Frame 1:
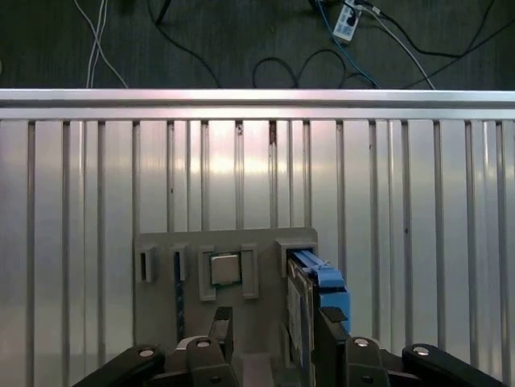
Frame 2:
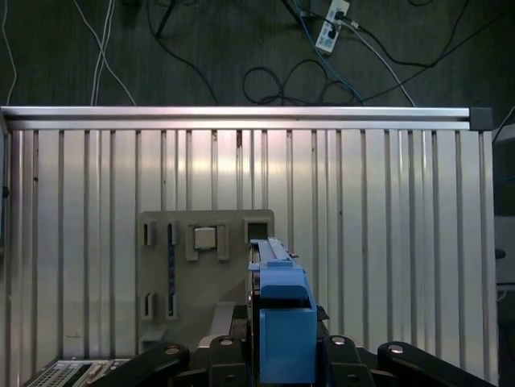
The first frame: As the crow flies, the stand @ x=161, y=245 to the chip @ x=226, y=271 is 0.079 m.
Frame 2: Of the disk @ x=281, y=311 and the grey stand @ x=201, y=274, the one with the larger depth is the grey stand.
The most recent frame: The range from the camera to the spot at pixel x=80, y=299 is 0.491 m.
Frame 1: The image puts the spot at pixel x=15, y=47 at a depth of 1.210 m.
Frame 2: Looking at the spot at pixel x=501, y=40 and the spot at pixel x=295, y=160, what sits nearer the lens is the spot at pixel x=295, y=160.
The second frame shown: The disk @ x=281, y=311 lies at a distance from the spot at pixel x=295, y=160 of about 0.413 m.
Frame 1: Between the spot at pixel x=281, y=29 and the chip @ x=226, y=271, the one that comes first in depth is the chip @ x=226, y=271.
